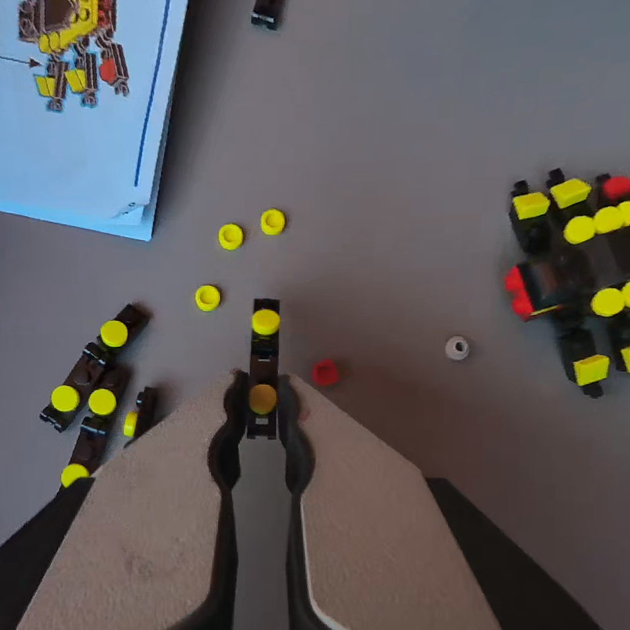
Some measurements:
the open instruction booklet located at 14,21 depth value: 18 centimetres
further back: point 145,17 or point 281,412: Point 145,17
depth reading for the grey table located at 521,0: 23 centimetres
proximity winner point 113,499 vs point 336,209: Point 113,499
point 482,207 z-depth: 20 centimetres
straight-line distance the grey table located at 521,0 to the open instruction booklet located at 14,21: 18 centimetres
